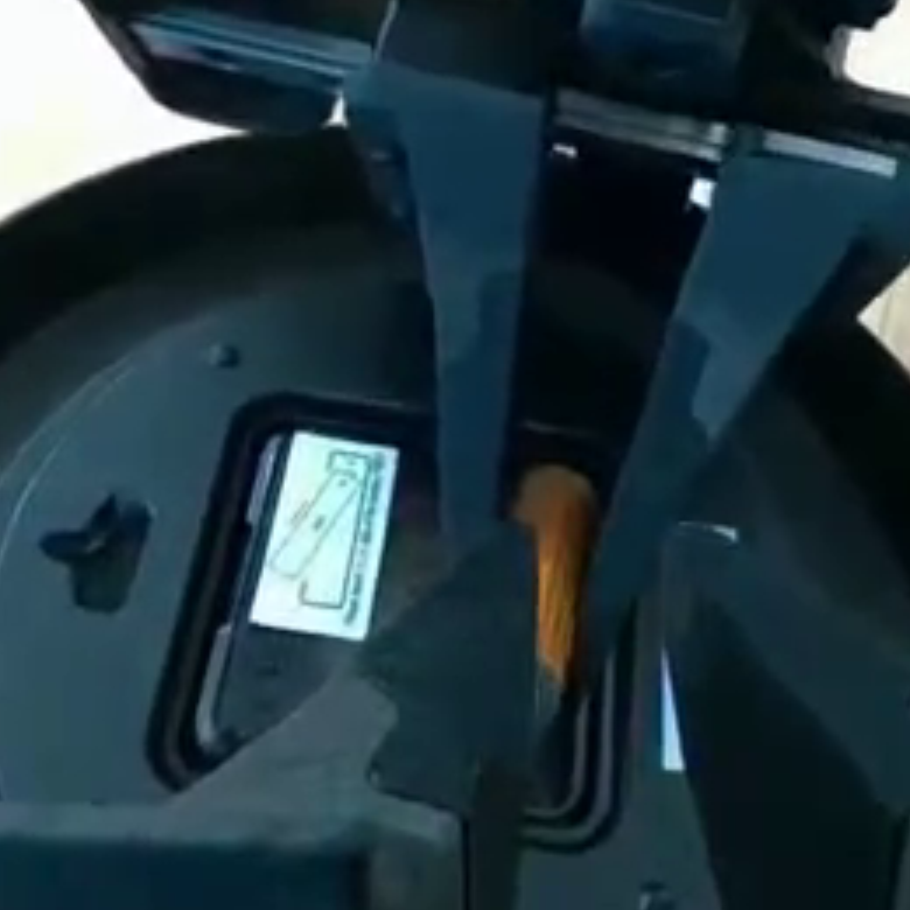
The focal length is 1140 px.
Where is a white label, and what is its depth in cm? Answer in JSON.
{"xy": [337, 474], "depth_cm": 17.9}
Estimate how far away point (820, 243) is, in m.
0.154
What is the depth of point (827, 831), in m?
0.065
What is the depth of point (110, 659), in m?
0.162
